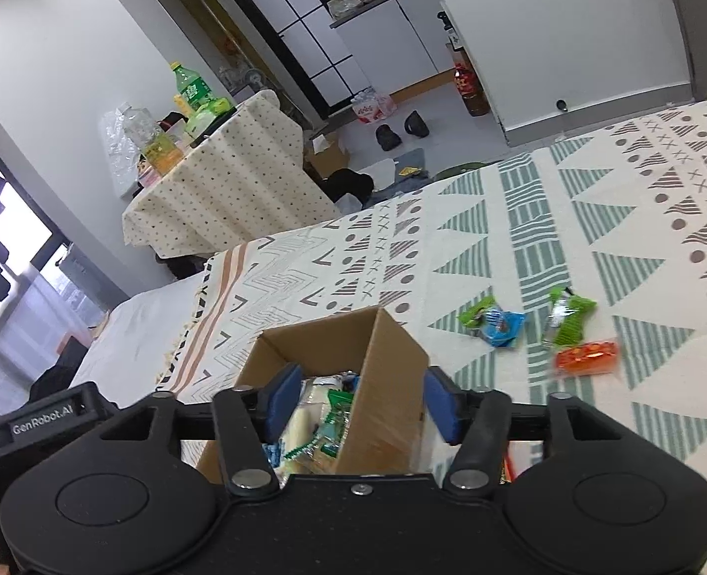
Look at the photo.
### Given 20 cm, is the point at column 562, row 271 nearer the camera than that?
No.

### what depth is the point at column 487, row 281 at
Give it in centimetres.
37.6 cm.

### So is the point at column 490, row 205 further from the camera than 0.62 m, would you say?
No.

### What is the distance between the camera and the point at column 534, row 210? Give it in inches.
15.8 in.

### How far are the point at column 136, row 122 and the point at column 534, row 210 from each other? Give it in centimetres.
86.9 cm.

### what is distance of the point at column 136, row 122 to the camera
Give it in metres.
0.722 m.

